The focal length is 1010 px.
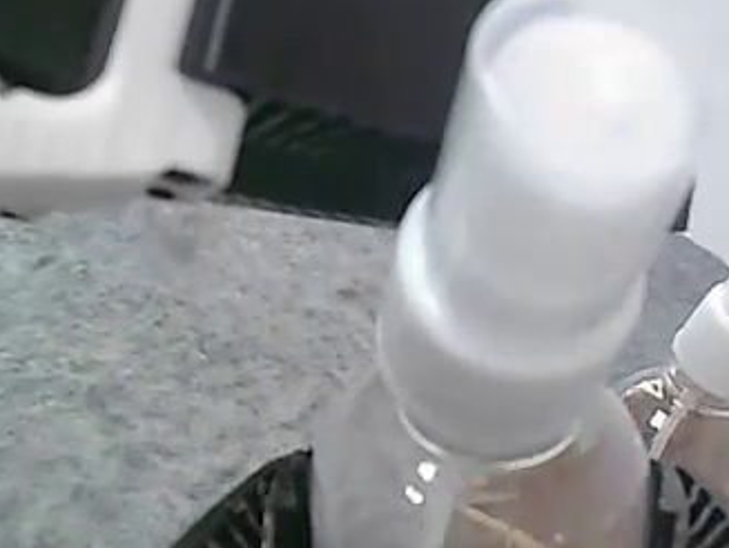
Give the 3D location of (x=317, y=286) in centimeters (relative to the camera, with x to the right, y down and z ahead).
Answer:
(-1.9, 0.5, 42.9)

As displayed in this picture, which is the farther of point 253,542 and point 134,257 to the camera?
point 134,257

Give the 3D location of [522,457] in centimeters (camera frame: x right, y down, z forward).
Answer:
(1.7, 2.0, 10.8)

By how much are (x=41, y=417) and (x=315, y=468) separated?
0.235 meters

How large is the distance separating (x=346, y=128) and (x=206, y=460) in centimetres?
25.3

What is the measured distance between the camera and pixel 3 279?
388 mm

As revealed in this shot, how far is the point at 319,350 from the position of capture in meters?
0.393

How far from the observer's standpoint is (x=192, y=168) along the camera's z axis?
92mm

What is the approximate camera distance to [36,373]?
35.4cm

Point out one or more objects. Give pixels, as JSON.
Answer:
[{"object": "capped bottle", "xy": [533, 172]}]

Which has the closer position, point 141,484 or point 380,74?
point 380,74

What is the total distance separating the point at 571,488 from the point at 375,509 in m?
0.022

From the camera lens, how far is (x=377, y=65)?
97 millimetres

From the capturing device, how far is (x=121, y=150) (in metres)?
0.088

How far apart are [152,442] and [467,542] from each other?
24.3 centimetres

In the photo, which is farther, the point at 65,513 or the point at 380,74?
the point at 65,513

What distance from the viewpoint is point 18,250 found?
0.404 m

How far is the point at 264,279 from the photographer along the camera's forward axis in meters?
0.425
